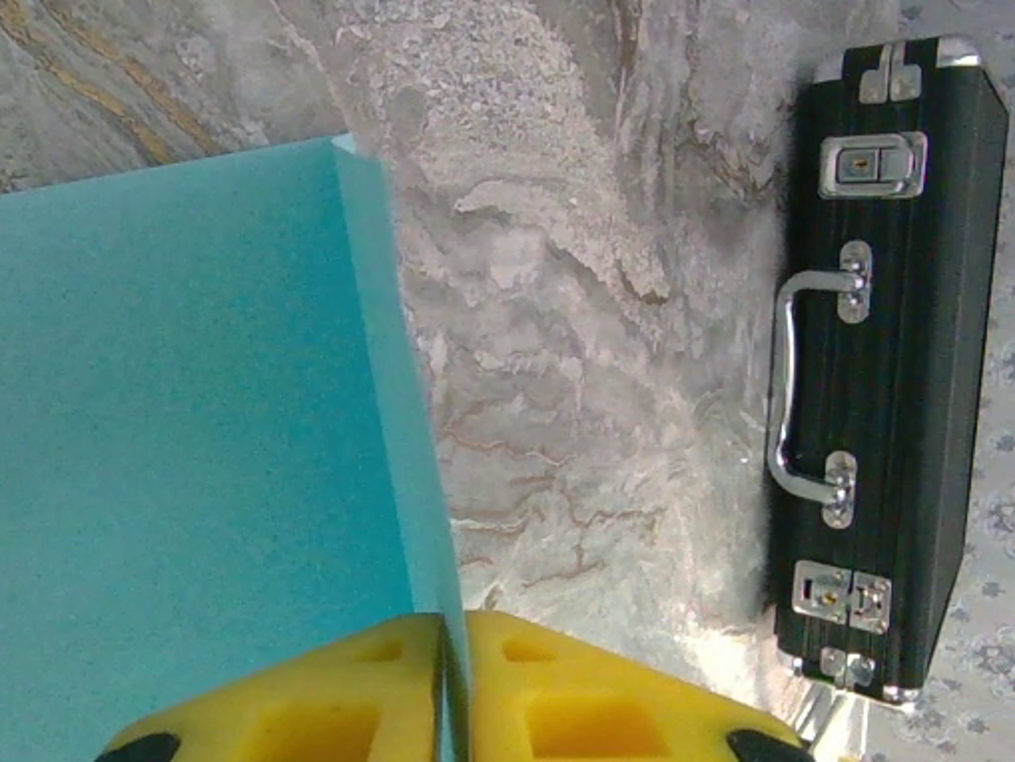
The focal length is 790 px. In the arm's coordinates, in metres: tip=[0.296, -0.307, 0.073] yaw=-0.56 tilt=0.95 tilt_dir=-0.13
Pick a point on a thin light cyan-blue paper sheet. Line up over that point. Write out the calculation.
Thin light cyan-blue paper sheet: pixel (112, 437)
Going straight down, the gripper lands at: (229, 572)
Error right in the picture: about -0.014 m
Error up in the picture: about 0.023 m
Picture right, in the arm's axes = (cos(yaw), sin(yaw)) = (cos(-0.56), sin(-0.56)) = (0.847, -0.531)
Picture up, in the arm's axes = (-sin(yaw), cos(yaw)) = (0.531, 0.847)
Move = error right * picture right + error up * picture up = -0.014 * (0.847, -0.531) + 0.023 * (0.531, 0.847) = (0.000, 0.027) m
Target = tip + move = (0.296, -0.307) + (0.000, 0.027) = (0.296, -0.280) m
Length of the move = sqrt(0.000^2 + 0.027^2) = 0.027 m
Lined up already (within 0.02 m)? 0.027 >= 0.02, so no
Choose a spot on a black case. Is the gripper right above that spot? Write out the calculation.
Black case: pixel (882, 318)
Going straight down, the gripper lands at: (229, 572)
Error right in the picture: about 0.310 m
Error up in the picture: about 0.028 m
Picture right, in the arm's axes = (cos(yaw), sin(yaw)) = (cos(-0.56), sin(-0.56)) = (0.847, -0.531)
Picture up, in the arm's axes = (-sin(yaw), cos(yaw)) = (0.531, 0.847)
Move = error right * picture right + error up * picture up = 0.310 * (0.847, -0.531) + 0.028 * (0.531, 0.847) = (0.277, -0.141) m
Target = tip + move = (0.296, -0.307) + (0.277, -0.141) = (0.573, -0.448) m
Length of the move = sqrt(0.277^2 + (-0.141)^2) = 0.311 m
Lined up (within 0.02 m)? 0.311 >= 0.02, so no
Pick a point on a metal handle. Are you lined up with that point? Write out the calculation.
Metal handle: pixel (852, 280)
Going straight down, the gripper lands at: (229, 572)
Error right in the picture: about 0.304 m
Error up in the picture: about 0.044 m
Picture right, in the arm's axes = (cos(yaw), sin(yaw)) = (cos(-0.56), sin(-0.56)) = (0.847, -0.531)
Picture up, in the arm's axes = (-sin(yaw), cos(yaw)) = (0.531, 0.847)
Move = error right * picture right + error up * picture up = 0.304 * (0.847, -0.531) + 0.044 * (0.531, 0.847) = (0.281, -0.124) m
Target = tip + move = (0.296, -0.307) + (0.281, -0.124) = (0.577, -0.431) m
Length of the move = sqrt(0.281^2 + (-0.124)^2) = 0.307 m
Lined up (within 0.02 m)? 0.307 >= 0.02, so no
